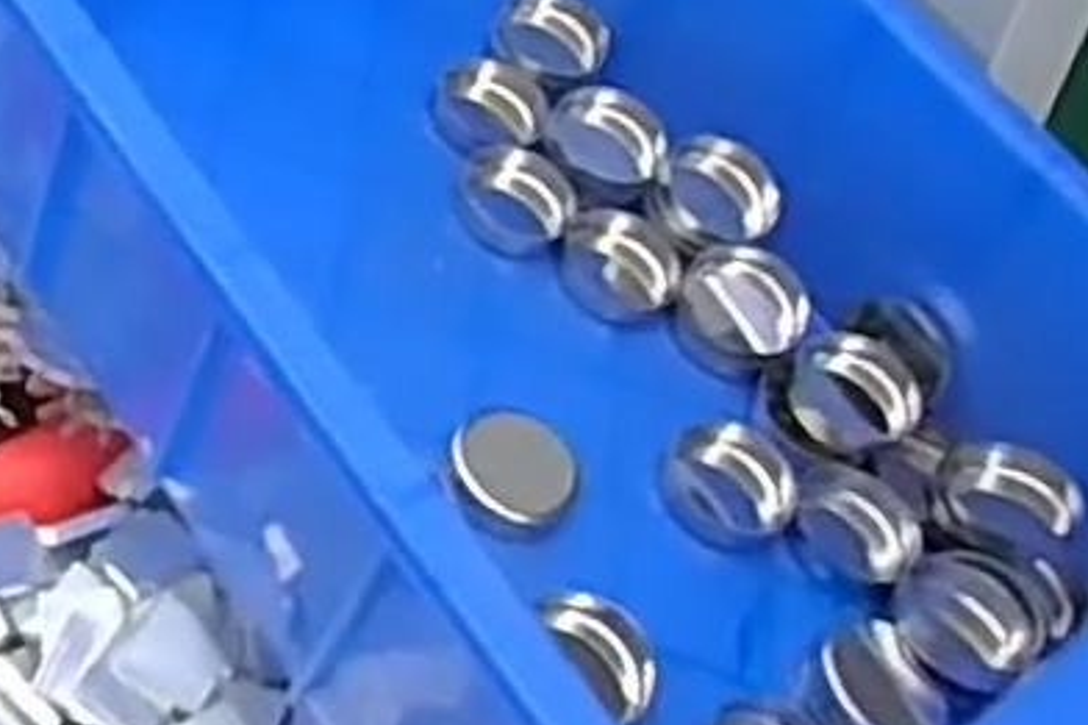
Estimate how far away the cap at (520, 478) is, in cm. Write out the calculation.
Opposite edges: (447, 471), (578, 471)
Physical size ≈ 3.0 cm
Size in pixels = 578 − 447 = 131 px
Focal length ≈ 1820 px
Depth = focal length × physical size ÷ size in pixels = 1820 × 3.0 ÷ 131 = 41.7 cm
